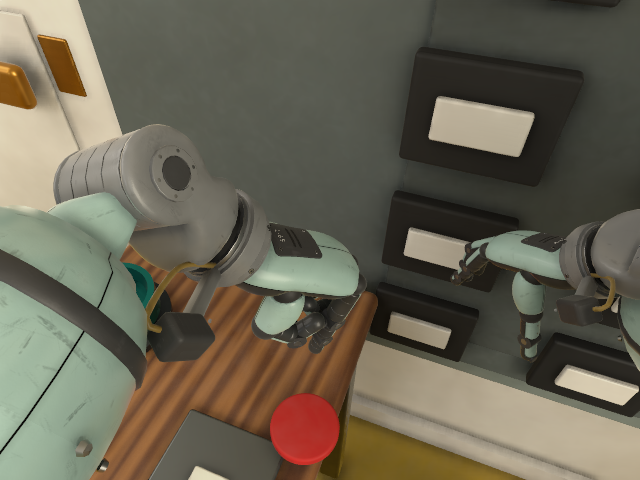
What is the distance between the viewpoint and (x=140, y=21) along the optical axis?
0.643m

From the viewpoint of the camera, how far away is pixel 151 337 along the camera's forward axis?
207 millimetres

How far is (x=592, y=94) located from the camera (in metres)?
0.490

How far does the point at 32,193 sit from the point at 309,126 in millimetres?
789

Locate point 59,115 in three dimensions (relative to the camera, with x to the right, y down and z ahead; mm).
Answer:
(-494, -236, 847)

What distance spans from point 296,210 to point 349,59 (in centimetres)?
28.9

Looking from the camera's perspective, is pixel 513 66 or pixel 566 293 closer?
pixel 513 66

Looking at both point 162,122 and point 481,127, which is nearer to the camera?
point 481,127

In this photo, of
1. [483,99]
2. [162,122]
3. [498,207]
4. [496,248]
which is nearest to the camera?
[496,248]

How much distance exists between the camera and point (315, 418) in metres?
0.583

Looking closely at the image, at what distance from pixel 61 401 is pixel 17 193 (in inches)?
45.79

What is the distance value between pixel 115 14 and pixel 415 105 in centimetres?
45.8

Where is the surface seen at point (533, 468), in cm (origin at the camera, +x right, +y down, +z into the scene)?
(59.6, 63.8, 124.7)

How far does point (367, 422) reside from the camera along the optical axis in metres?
1.416

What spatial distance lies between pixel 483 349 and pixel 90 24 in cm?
86.6

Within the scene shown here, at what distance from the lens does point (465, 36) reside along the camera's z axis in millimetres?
497

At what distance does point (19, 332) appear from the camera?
14.1 cm

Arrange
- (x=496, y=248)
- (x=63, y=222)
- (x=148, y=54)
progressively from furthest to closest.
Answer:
1. (x=148, y=54)
2. (x=496, y=248)
3. (x=63, y=222)

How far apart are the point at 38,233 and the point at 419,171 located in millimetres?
537

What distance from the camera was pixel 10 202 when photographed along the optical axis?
1135 millimetres

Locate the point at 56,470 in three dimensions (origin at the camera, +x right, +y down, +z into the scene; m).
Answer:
(-0.087, 0.076, 0.147)

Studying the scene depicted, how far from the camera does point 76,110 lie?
2.726 feet

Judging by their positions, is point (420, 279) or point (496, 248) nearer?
point (496, 248)
